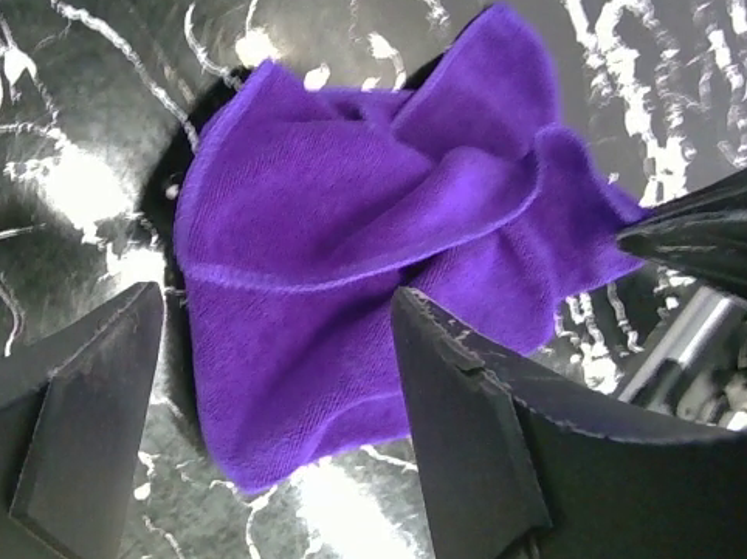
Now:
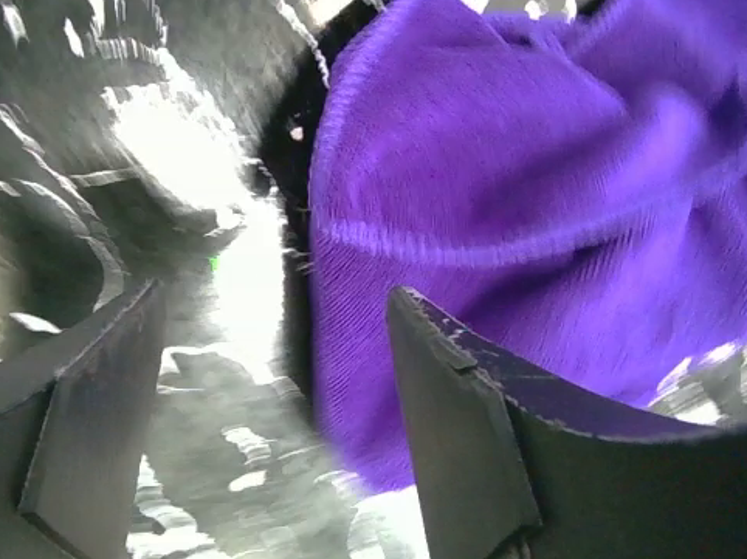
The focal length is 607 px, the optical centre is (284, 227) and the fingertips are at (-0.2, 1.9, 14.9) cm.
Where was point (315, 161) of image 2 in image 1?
[178, 216]
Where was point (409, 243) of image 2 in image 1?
[258, 280]
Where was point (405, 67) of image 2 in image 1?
[250, 138]
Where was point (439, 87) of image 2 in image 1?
[277, 154]
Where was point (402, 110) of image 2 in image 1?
[247, 173]
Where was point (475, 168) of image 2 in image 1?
[309, 216]
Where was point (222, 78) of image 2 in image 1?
[105, 149]
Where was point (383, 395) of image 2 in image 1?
[247, 409]
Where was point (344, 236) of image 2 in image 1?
[203, 276]
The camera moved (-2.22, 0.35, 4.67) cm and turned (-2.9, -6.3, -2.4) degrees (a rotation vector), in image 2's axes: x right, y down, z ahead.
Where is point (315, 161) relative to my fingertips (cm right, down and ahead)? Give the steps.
Same point in image 1: (178, 216)
Lens distortion: small
With the camera's turn undone = (178, 216) rotated by (2.9, 6.3, 2.4) degrees = (247, 183)
Shift in x = 247 - 315 = -68 px
Pixels from centre = 247 - 284 = -37 px
Depth = (focal length × move right - pixels from centre × move ahead) / shift = (607 × (-2.22) - (-37) × 4.67) / (-68) = (-1347.54 - (-172.79)) / (-68) = -1174.75 / (-68) = 17.3 cm
Right of the camera = (x - centre x) × depth / focal length = (315 - 284) × 17.3 / 607 = 0.9 cm
Down from the camera = (y - centre y) × depth / focal length = (161 - 227) × 17.3 / 607 = -1.9 cm
Offset = (right, down, depth) - fingertips = (0.9, -1.9, 17.3) - (-0.2, 1.9, 14.9) = (1.1, -3.8, 2.4) cm
Between the fingers? no
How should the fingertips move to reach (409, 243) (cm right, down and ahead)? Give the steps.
Same point in image 1: (258, 280)
Lens distortion: small
With the camera's turn undone = (258, 280) rotated by (2.9, 6.3, 2.4) degrees = (323, 249)
Shift in x = 323 - 409 = -86 px
Pixels from centre = 323 - 284 = 39 px
Depth = (focal length × move right - pixels from centre × move ahead) / shift = (607 × (-2.22) - 39 × 4.67) / (-86) = (-1347.54 - 182.13) / (-86) = -1529.67 / (-86) = 17.8 cm
Right of the camera = (x - centre x) × depth / focal length = (409 - 284) × 17.8 / 607 = 3.7 cm
Down from the camera = (y - centre y) × depth / focal length = (243 - 227) × 17.8 / 607 = 0.5 cm
Offset = (right, down, depth) - fingertips = (3.7, 0.5, 17.8) - (-0.2, 1.9, 14.9) = (3.9, -1.4, 2.9) cm
Between the fingers? no
